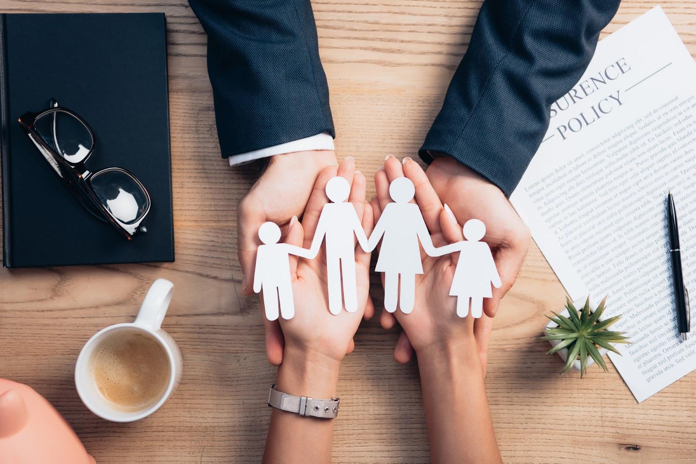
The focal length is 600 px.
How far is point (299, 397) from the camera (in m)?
0.496
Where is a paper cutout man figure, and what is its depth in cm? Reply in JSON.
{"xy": [339, 245], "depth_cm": 50.2}
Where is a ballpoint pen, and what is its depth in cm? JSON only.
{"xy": [678, 271], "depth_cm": 54.9}
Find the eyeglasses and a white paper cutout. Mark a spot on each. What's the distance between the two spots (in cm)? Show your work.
Eyeglasses: at (78, 180), depth ≈ 51.5 cm
White paper cutout: at (389, 261), depth ≈ 50.4 cm
Gap across the image ≈ 27.3 cm
Depth gap = 51.5 - 50.4 = 1.1 cm
Total distance = sqrt(gap across the image^2 + depth gap^2) = sqrt(27.3^2 + 1.1^2) = 27.3 cm
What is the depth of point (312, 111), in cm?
50.9
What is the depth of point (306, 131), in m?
0.507
